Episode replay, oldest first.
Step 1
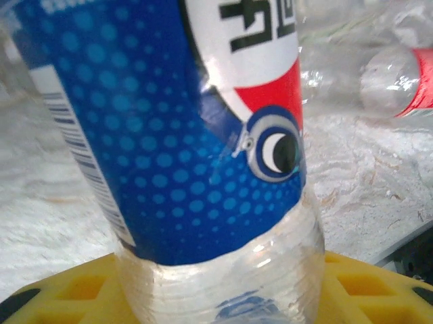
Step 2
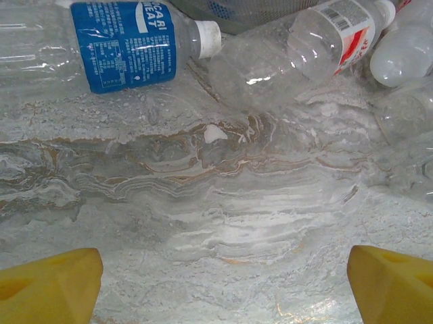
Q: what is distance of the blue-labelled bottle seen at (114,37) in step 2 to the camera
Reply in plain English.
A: It's roughly 185 mm from the lens.
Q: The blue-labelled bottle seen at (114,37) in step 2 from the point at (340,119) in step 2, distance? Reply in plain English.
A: ~230 mm
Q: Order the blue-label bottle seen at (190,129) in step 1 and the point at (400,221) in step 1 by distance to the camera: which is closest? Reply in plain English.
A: The blue-label bottle seen at (190,129) in step 1, it seems.
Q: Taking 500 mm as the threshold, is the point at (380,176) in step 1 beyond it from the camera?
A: nope
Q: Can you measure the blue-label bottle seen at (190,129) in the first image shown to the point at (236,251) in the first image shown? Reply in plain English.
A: That's roughly 29 mm.
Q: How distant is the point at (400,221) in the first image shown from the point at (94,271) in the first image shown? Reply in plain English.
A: I get 318 mm.
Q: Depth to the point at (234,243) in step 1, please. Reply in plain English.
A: Estimated at 57 mm.
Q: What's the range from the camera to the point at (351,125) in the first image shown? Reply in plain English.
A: About 267 mm from the camera.
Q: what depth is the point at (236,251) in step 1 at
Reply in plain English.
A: I'd estimate 58 mm.
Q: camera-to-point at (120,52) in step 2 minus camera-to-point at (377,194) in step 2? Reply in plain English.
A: I'd say -80 mm.
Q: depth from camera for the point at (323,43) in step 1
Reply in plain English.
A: 256 mm or so.
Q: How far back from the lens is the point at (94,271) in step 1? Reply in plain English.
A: The depth is 72 mm.
